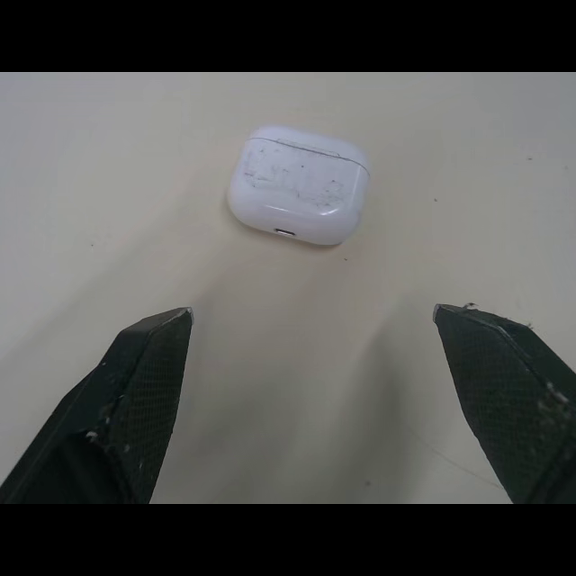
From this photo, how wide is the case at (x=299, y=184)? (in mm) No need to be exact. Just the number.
48
